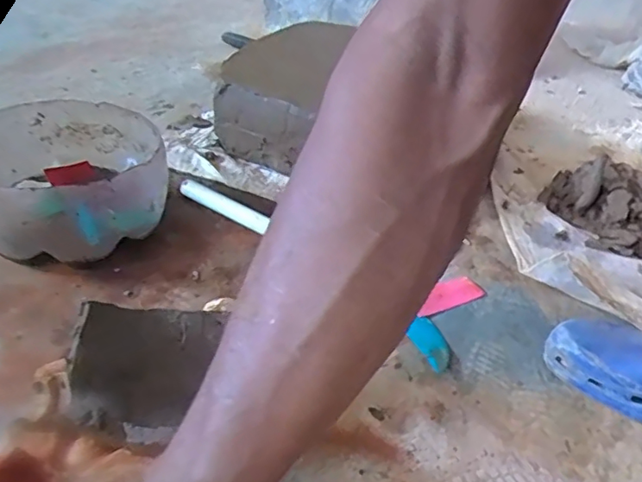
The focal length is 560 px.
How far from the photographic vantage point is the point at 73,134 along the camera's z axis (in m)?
0.841

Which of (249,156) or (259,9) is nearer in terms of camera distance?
(249,156)

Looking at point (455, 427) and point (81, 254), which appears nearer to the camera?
point (455, 427)

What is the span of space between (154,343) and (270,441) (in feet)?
1.038

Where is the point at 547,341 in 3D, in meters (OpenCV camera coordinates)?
(0.265, 0.118, 0.647)

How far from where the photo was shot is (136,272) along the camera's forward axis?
711 mm

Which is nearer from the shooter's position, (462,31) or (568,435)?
(462,31)

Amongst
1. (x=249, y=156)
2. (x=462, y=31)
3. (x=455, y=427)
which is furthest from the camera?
(x=249, y=156)

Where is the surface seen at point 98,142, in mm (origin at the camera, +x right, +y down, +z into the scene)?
(-337, -150, 850)

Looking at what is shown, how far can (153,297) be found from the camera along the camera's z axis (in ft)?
2.212

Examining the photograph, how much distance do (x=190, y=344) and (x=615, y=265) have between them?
624 mm

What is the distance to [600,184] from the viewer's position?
889mm

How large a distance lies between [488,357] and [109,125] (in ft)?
2.048

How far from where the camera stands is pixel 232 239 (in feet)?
2.594

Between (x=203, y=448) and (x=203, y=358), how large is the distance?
307 mm

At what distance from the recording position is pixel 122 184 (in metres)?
0.655

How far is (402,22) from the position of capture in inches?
8.88

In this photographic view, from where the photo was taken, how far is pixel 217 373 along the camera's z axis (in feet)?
0.805

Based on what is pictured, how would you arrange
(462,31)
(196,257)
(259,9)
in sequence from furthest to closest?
(259,9) > (196,257) > (462,31)

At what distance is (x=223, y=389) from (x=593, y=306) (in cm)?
63.4

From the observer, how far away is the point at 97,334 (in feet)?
1.641

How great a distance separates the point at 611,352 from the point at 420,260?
0.457 meters

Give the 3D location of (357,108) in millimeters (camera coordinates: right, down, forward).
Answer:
(15, -55, 232)
